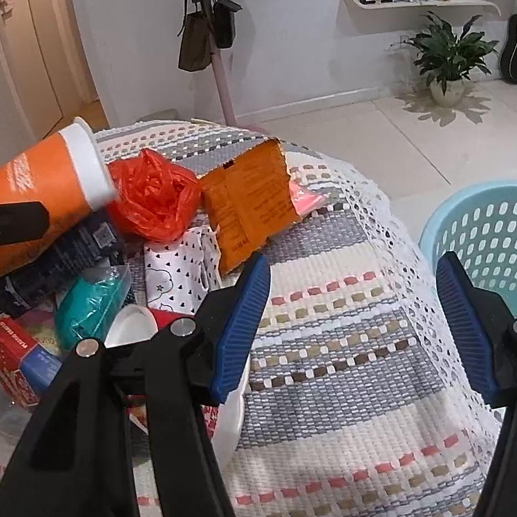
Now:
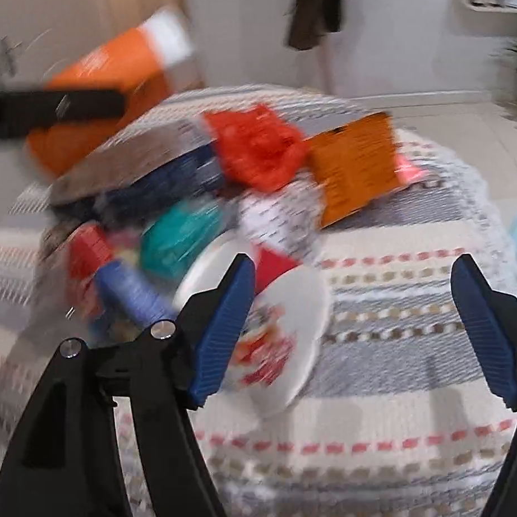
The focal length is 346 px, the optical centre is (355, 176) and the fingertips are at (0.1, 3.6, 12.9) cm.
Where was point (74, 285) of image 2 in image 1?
[6, 376]
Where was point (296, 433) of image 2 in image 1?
[247, 485]
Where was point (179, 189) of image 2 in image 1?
[81, 257]
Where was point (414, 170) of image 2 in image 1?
[311, 196]
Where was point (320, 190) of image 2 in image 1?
[218, 235]
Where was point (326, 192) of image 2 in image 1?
[224, 234]
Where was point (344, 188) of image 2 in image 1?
[242, 228]
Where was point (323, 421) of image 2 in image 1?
[271, 469]
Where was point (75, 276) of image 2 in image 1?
[5, 368]
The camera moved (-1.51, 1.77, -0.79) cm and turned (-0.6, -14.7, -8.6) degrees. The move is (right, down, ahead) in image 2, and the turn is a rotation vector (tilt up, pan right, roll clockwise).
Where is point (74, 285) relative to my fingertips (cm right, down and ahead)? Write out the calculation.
Match in image 1: (6, 376)
Lens distortion: too large to triangulate
Estimated depth ≈ 13.4 cm
Right of the camera ≈ -15.3 cm
Down from the camera ≈ 5.9 cm
Offset = (right, down, depth) - fingertips = (-15.3, 5.9, 13.4) - (0.1, 3.6, 12.9) = (-15.4, 2.3, 0.5) cm
Would closing now pinch that exact spot? no
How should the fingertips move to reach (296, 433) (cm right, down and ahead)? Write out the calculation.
Match in image 1: (247, 485)
Lens distortion: too large to triangulate
Estimated depth ≈ 14.4 cm
Right of the camera ≈ -3.1 cm
Down from the camera ≈ 13.6 cm
Offset = (right, down, depth) - fingertips = (-3.1, 13.6, 14.4) - (0.1, 3.6, 12.9) = (-3.2, 10.0, 1.5) cm
Would closing now pinch that exact spot? no
